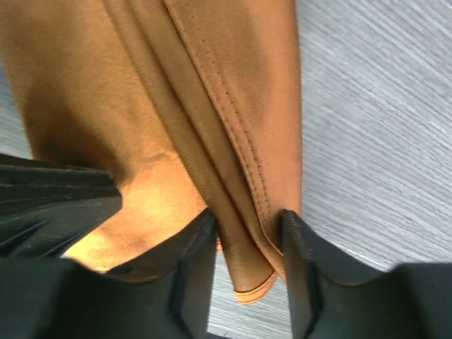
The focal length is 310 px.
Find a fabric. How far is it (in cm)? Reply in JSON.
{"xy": [166, 89], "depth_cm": 11.6}
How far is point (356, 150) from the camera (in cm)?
15.2
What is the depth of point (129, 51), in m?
0.113
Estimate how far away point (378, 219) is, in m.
0.178
